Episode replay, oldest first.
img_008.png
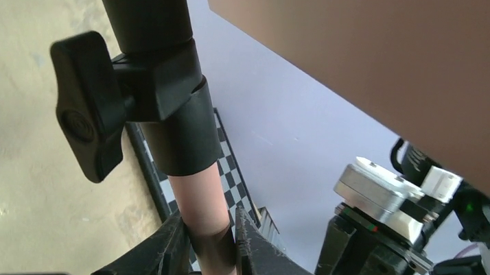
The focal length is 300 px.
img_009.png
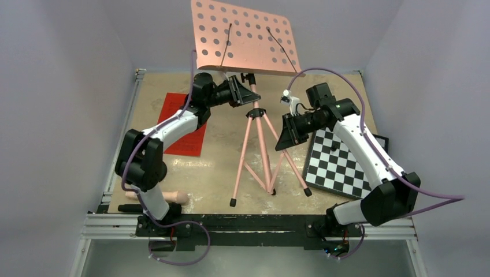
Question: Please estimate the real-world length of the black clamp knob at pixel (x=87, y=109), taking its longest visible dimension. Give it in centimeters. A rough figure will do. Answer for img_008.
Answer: I'd put the black clamp knob at pixel (x=87, y=109) at 4 cm.

